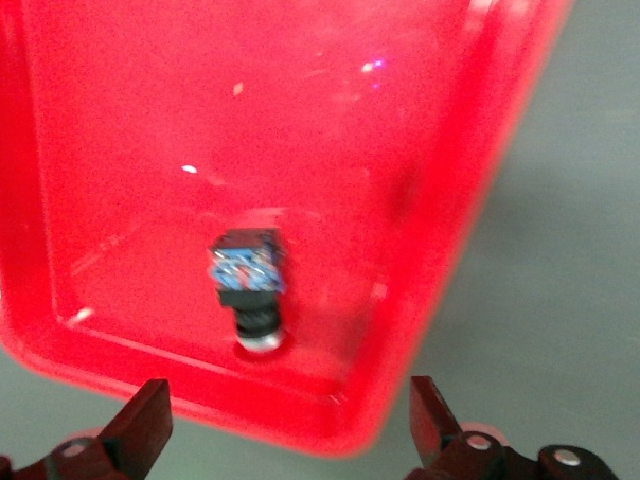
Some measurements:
How far does the camera sit from the red tray at (136, 117)? No need to be exact.
Answer: The camera is 22 cm from the red tray at (136, 117).
Need to know the nearer one: the surface at (465, 394) or the surface at (5, 413).
Answer: Going with the surface at (465, 394).
Check: the surface at (100, 188) nearer than 10 cm to camera? (Y/N)
Answer: N
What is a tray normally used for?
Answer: Holding or carrying items
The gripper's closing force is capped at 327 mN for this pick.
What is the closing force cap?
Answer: 327 mN
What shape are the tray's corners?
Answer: Rounded
From where this photo was taken, how far away is the spot at (249, 280)? No need to be exact.
Answer: I'd say 22 cm.
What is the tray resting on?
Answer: A plain grey surface
